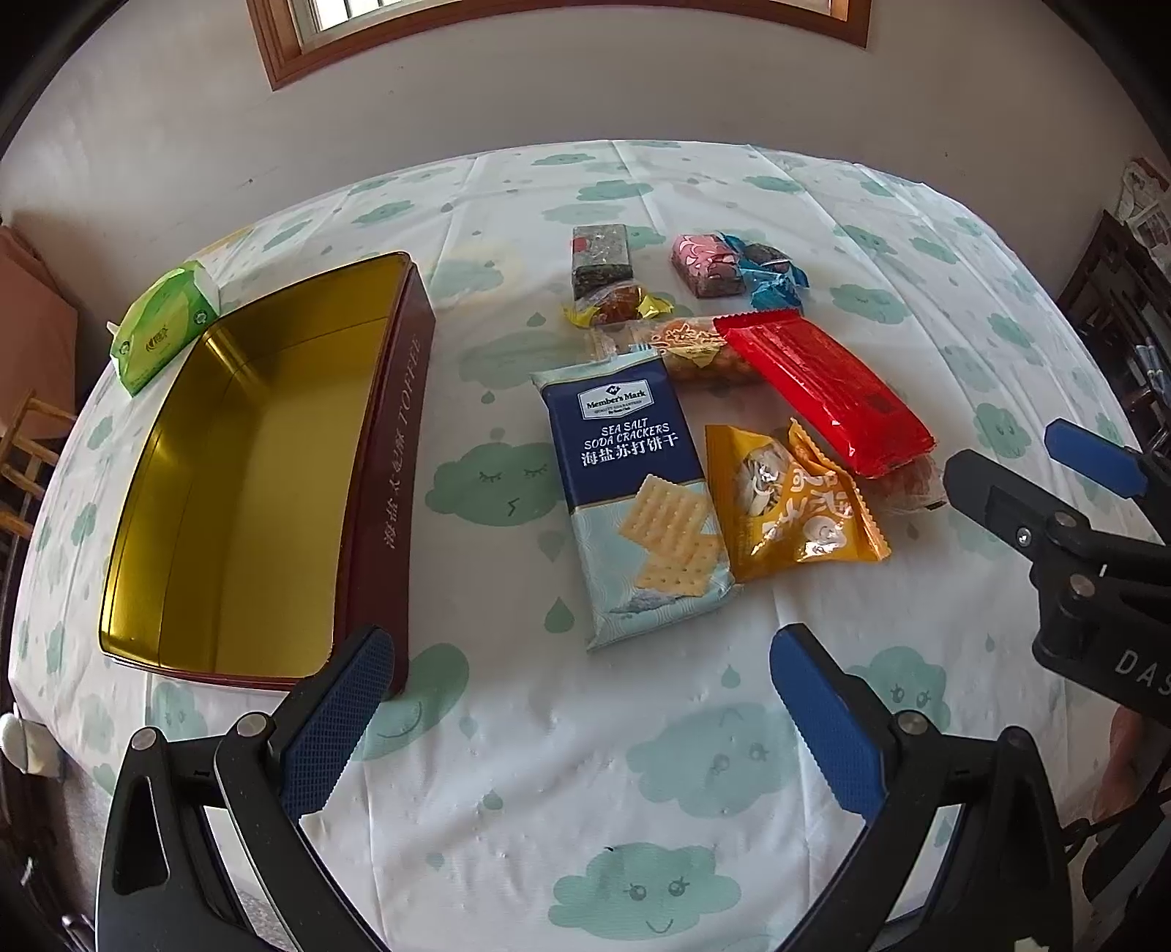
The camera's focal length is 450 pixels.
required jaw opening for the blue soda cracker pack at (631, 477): 5 centimetres
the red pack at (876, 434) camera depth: 16 centimetres
